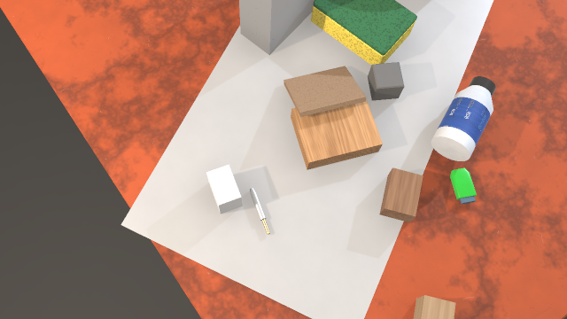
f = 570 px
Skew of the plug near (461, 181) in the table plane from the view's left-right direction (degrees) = 79
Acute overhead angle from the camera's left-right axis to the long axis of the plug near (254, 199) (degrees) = 69
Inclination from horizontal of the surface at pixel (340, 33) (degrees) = 90
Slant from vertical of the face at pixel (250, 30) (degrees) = 0
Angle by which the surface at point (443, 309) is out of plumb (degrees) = 90
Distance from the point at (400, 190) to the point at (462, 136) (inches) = 3.7
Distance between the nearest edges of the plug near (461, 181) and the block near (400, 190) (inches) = 1.6
